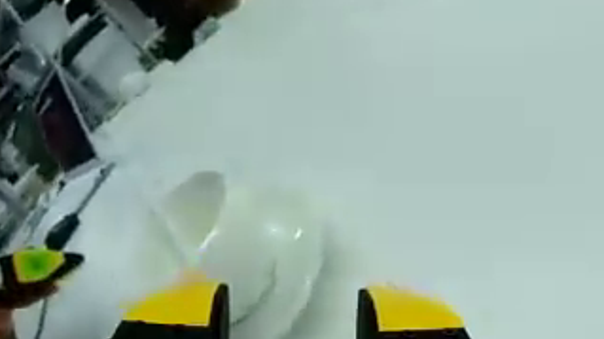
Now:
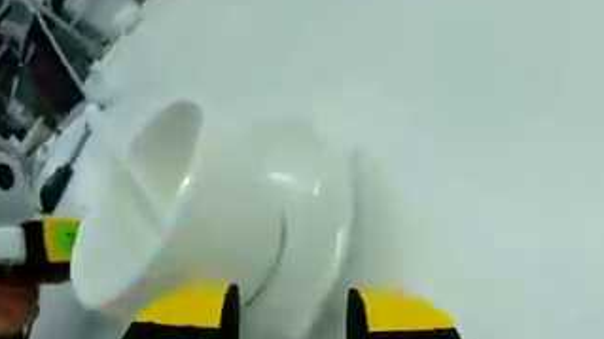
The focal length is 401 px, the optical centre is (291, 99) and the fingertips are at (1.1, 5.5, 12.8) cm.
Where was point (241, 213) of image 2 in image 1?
[238, 255]
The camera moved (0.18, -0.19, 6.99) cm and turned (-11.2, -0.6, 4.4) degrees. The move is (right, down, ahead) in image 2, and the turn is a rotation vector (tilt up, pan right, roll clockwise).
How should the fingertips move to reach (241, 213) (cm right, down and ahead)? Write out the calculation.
Same point in image 1: (238, 255)
Lens distortion: too large to triangulate
Depth by eye: about 13.8 cm
Right of the camera = (x - centre x) * depth / focal length = (241 - 291) * 13.8 / 401 = -1.7 cm
Down from the camera = (y - centre y) * depth / focal length = (213 - 99) * 13.8 / 401 = 3.9 cm
Offset = (right, down, depth) - fingertips = (-1.7, 3.9, 13.8) - (1.1, 5.5, 12.8) = (-2.8, -1.6, 1.0) cm
Between the fingers? maybe
